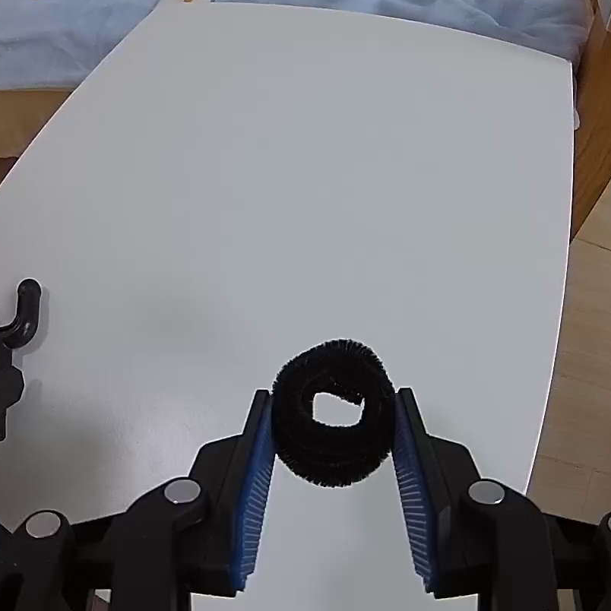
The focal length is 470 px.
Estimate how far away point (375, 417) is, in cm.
11.2
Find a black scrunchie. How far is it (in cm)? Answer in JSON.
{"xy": [323, 454], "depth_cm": 10.9}
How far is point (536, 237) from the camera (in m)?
0.21
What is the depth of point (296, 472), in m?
0.12
